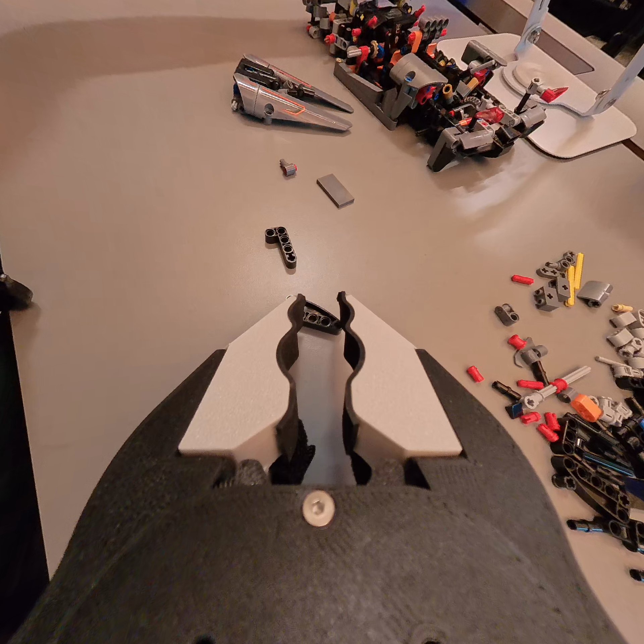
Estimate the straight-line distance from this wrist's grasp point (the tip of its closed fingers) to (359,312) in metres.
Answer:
0.042

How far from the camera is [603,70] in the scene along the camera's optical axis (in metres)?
0.382

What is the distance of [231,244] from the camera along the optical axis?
190mm

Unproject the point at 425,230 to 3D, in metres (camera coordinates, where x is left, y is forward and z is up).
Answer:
(-0.084, 0.219, 0.074)

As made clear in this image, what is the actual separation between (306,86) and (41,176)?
225 millimetres

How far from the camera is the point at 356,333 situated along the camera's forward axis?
10.1cm

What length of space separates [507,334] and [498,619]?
7.37 inches

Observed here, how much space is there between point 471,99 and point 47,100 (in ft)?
1.209

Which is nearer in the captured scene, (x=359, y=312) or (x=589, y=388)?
(x=359, y=312)

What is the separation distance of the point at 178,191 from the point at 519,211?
0.287 m

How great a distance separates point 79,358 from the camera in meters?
0.148

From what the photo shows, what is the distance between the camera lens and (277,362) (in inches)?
3.44

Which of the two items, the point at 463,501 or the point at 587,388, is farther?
the point at 587,388

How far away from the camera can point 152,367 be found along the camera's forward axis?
151 millimetres

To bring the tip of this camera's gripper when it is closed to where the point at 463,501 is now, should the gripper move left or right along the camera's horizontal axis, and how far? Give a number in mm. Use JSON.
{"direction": "right", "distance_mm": 28}

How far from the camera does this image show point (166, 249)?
0.596 ft

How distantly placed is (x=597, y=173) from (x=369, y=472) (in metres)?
0.377

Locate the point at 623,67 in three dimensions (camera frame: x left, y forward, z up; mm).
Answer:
(-439, 394, 371)

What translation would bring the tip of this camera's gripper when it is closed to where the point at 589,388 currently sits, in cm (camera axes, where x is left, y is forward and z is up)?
(-17.8, 2.8, -6.0)

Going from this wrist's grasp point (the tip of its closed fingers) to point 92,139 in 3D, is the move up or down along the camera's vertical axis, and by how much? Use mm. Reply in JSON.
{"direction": "up", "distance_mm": 127}

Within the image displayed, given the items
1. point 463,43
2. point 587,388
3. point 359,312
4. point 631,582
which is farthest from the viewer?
point 463,43

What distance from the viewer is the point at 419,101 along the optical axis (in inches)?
9.64

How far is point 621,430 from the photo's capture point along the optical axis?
6.50 inches

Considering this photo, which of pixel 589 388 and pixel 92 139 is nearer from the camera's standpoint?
pixel 589 388

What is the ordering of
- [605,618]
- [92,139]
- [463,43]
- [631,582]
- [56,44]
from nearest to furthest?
1. [605,618]
2. [631,582]
3. [92,139]
4. [56,44]
5. [463,43]

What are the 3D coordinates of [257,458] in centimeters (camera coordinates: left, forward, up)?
(1.6, 6.7, -3.4)

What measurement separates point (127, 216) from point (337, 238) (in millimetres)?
148
